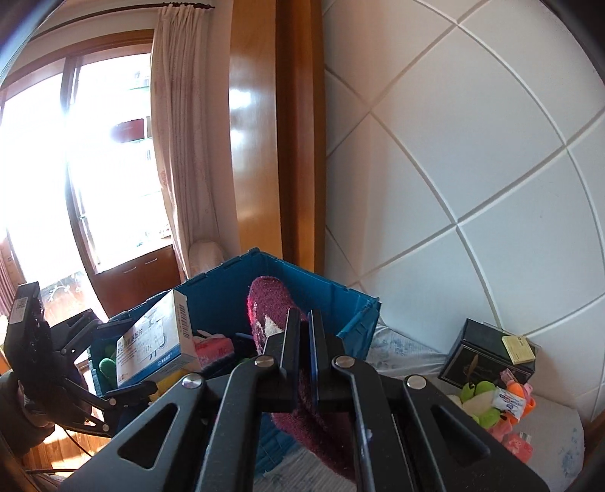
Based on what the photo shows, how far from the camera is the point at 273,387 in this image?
7.3 cm

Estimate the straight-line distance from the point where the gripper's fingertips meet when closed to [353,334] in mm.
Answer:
313

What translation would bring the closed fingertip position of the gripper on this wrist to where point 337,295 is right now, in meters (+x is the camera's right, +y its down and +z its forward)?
(0.084, 0.059, 0.427)

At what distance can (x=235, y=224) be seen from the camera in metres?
1.439

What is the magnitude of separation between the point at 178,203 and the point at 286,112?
34.16 inches

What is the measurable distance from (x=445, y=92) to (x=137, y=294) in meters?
1.935

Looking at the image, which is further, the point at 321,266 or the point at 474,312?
the point at 321,266

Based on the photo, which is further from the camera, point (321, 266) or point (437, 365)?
point (321, 266)

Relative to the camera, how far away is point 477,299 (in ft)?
1.790

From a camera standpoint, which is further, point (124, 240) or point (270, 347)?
point (124, 240)

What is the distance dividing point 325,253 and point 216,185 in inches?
38.04

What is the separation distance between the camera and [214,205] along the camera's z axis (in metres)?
1.547

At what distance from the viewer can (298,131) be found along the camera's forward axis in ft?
2.213

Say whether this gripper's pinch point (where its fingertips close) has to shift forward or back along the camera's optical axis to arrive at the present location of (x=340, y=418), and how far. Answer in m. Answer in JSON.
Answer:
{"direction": "back", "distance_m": 0.039}

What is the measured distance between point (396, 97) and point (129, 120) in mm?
1498

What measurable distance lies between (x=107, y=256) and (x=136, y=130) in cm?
89.2

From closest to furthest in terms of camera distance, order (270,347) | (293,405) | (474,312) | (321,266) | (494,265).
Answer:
(293,405)
(270,347)
(494,265)
(474,312)
(321,266)

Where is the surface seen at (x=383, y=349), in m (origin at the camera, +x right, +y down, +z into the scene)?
(0.281, 0.319, 0.721)

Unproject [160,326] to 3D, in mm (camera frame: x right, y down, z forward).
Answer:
(-129, 63, 177)

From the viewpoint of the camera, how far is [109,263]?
1201 millimetres

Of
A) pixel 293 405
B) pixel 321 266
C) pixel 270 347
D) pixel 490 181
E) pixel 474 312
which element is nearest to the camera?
pixel 293 405

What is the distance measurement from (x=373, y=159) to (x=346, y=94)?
24.5 cm

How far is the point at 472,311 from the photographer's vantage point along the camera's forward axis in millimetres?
563

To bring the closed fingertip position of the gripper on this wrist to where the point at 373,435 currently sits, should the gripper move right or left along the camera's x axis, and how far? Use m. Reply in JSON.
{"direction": "right", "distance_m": 0.018}

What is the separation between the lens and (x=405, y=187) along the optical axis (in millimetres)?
615

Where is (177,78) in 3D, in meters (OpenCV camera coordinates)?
(-0.746, -1.057, 0.928)

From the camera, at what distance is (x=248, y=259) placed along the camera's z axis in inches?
26.69
